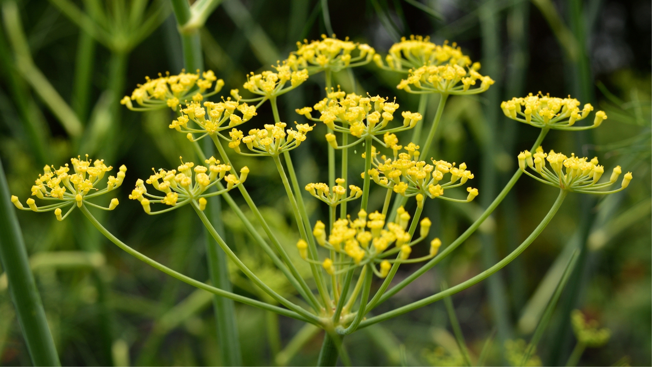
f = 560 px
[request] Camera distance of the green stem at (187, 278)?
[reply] 2.8 inches
